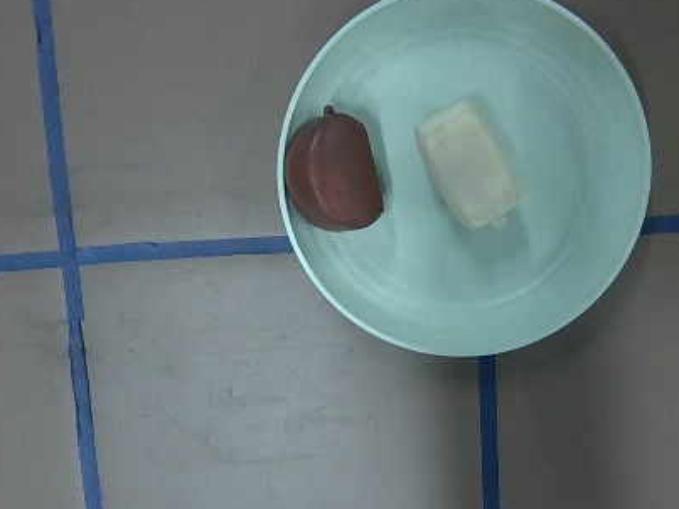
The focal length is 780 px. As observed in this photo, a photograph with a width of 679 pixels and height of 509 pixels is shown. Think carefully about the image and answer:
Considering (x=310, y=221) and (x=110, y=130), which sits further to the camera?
(x=110, y=130)

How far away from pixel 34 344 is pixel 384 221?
220mm

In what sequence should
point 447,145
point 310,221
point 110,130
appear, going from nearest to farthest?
point 447,145 → point 310,221 → point 110,130

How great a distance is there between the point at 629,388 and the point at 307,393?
0.619 ft

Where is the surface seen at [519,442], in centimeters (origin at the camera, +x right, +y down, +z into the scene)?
(10.7, 11.1, 45.5)

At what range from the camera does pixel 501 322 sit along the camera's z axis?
17.16 inches

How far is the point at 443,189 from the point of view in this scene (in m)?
0.400

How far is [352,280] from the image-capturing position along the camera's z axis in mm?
441

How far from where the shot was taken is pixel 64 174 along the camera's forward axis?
0.455 metres

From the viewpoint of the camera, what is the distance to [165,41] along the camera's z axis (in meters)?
0.444

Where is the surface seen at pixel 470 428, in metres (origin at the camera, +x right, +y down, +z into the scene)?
(0.078, 0.103, 0.456)

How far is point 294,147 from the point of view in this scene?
41.4cm

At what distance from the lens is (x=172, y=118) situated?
0.448m

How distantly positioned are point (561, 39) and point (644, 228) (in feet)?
0.380

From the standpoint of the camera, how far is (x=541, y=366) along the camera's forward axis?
0.450 meters

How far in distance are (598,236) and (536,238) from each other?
0.111ft

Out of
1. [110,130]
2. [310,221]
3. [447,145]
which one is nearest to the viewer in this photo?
[447,145]

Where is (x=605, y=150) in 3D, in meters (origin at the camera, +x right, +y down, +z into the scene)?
(0.146, -0.057, 0.426)

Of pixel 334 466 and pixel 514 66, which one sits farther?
pixel 334 466

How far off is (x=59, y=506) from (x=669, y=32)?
45.0 cm

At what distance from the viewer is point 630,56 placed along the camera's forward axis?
0.430 meters

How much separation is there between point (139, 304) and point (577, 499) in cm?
28.5

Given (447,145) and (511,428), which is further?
(511,428)
